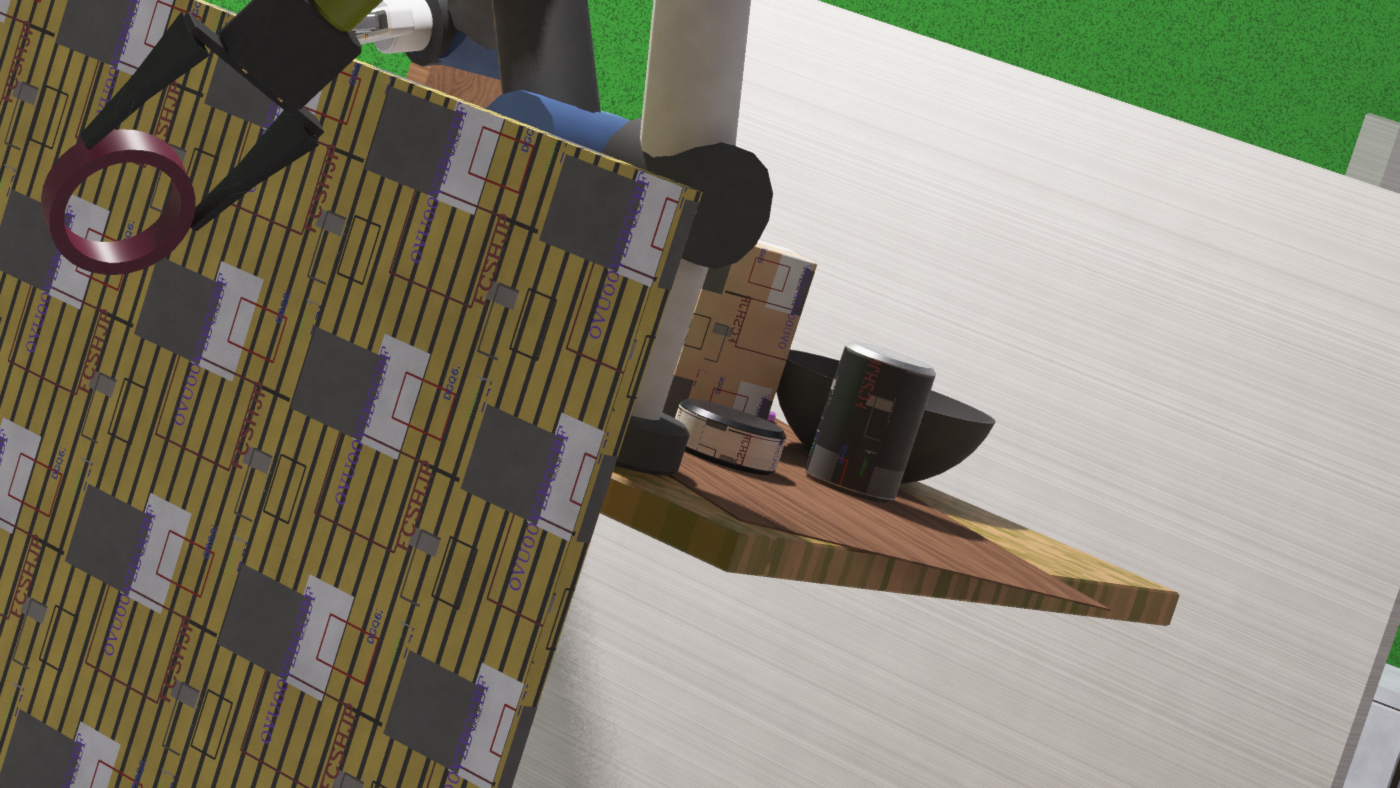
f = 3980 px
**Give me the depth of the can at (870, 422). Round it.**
3.0 m

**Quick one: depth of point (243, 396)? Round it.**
2.8 m

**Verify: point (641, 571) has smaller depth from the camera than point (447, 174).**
no

